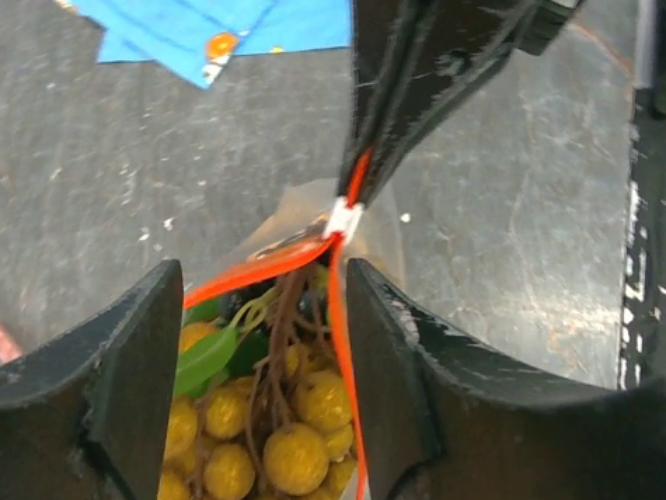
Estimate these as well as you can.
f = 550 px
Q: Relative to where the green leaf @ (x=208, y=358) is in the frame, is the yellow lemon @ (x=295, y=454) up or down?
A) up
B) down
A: B) down
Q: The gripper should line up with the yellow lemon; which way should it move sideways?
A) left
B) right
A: B) right
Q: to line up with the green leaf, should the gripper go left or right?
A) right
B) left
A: B) left
